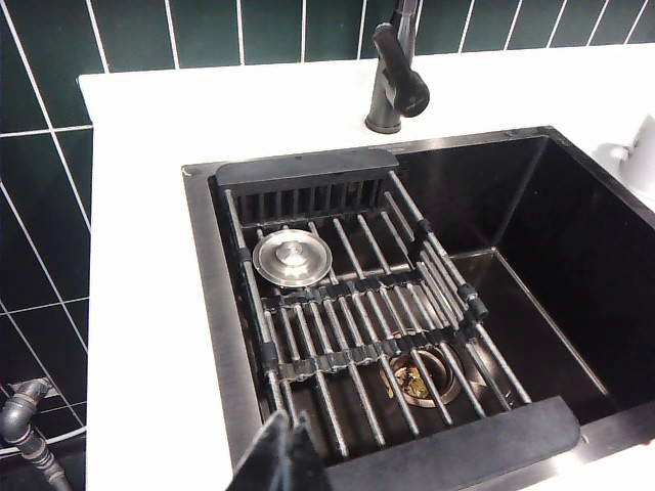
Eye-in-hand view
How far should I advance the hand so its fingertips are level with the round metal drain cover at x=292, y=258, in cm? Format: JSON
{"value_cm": 36.8}
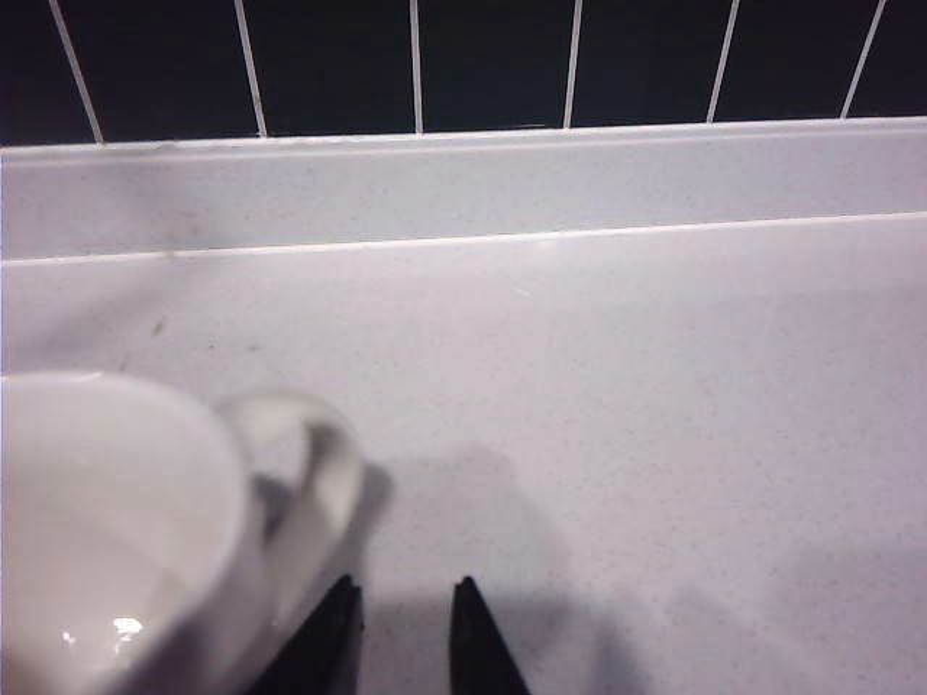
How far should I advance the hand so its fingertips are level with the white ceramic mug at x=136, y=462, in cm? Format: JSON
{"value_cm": 2.9}
